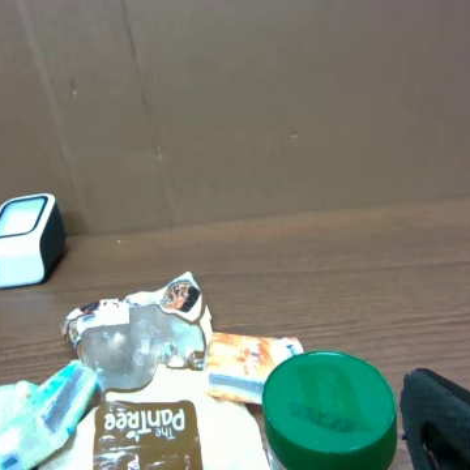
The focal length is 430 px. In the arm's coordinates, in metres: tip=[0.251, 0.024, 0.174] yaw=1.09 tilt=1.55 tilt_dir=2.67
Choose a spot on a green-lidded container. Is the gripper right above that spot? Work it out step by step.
Green-lidded container: pixel (329, 409)
Where the gripper would land: below the image
Error right in the image ≈ 0.046 m
Error up in the image ≈ 0.080 m
Image right, in the arm's axes = (cos(yaw), sin(yaw)) = (cos(1.09), sin(1.09)) = (0.462, 0.887)
Image up, in the arm's axes = (-sin(yaw), cos(yaw)) = (-0.887, 0.462)
Move = error right * image right + error up * image up = 0.046 * (0.462, 0.887) + 0.080 * (-0.887, 0.462) = (-0.050, 0.078) m
New position = tip + move = (0.251, 0.024) + (-0.050, 0.078) = (0.201, 0.102) m
Length of the move = sqrt((-0.050)^2 + 0.078^2) = 0.093 m
Lined up (within 0.02 m)? 0.093 >= 0.02, so no
